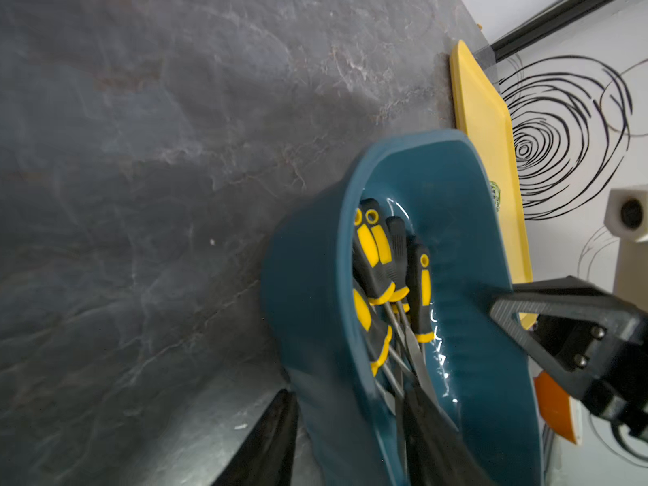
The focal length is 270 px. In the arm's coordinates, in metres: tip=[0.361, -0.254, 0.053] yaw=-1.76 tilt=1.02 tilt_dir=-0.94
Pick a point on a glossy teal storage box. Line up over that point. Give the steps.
Glossy teal storage box: pixel (423, 174)
Where the gripper would land: (349, 399)
Error right in the image ≈ 0.079 m
Error up in the image ≈ 0.110 m
Image right, in the arm's axes = (cos(yaw), sin(yaw)) = (cos(-1.76), sin(-1.76)) = (-0.188, -0.982)
Image up, in the arm's axes = (-sin(yaw), cos(yaw)) = (0.982, -0.188)
Move = error right * image right + error up * image up = 0.079 * (-0.188, -0.982) + 0.110 * (0.982, -0.188) = (0.093, -0.098) m
Goal = tip + move = (0.361, -0.254) + (0.093, -0.098) = (0.454, -0.352) m
Distance to move = sqrt(0.093^2 + (-0.098)^2) = 0.135 m
Lined up already (within 0.02 m)? 0.135 >= 0.02, so no
